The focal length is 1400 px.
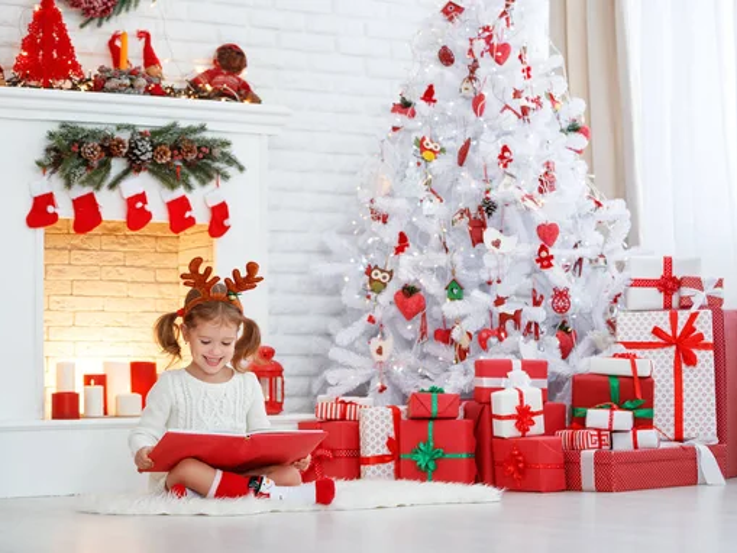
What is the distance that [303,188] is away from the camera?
6.18 m

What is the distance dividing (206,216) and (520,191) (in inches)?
50.9

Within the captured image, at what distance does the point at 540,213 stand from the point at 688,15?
107 centimetres

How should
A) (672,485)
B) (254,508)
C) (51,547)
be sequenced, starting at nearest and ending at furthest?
1. (51,547)
2. (254,508)
3. (672,485)

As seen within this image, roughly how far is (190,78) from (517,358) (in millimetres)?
1866

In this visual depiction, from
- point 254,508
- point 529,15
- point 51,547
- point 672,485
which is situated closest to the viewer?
point 51,547

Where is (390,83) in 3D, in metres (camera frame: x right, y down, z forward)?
(0.10, -0.89, 6.43)

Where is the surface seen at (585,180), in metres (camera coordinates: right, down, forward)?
(0.88, -0.39, 5.68)

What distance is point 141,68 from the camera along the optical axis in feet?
18.8

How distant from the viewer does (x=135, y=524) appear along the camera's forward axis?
3.57 meters

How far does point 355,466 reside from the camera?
5.01 m

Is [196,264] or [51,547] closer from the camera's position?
[51,547]

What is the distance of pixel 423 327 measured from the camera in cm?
556

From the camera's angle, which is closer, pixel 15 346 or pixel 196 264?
pixel 196 264

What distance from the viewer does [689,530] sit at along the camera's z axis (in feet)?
11.0

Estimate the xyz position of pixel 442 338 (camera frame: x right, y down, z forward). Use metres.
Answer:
(0.29, 0.24, 5.47)

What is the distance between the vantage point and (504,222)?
5.38m

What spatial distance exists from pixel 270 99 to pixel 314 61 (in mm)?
285

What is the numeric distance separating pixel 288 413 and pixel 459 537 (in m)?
2.86

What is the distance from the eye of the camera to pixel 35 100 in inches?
209

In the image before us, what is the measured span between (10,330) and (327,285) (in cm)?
147

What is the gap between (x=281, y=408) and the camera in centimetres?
570

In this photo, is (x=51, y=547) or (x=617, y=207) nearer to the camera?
(x=51, y=547)
